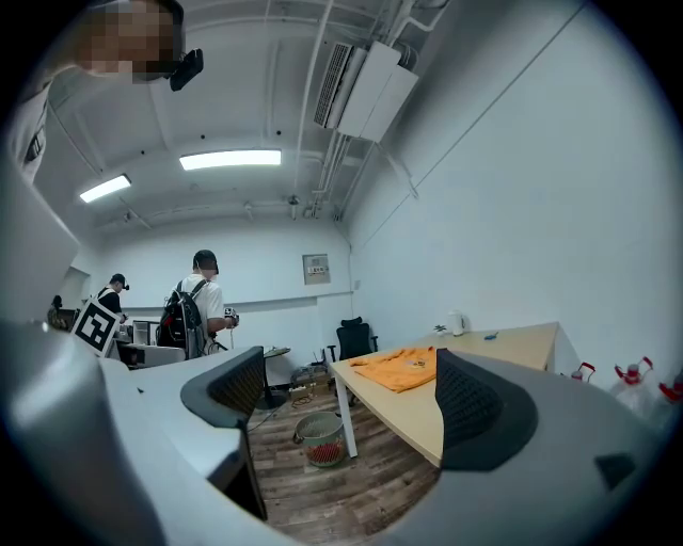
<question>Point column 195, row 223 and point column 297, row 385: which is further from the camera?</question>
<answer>Point column 195, row 223 is deeper.</answer>
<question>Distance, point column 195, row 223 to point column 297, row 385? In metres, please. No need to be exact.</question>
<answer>roughly 3.3 meters</answer>
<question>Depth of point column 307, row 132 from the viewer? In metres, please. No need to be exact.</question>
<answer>Looks like 1.7 meters.</answer>
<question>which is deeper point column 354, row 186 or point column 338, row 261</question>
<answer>Probably point column 338, row 261.</answer>
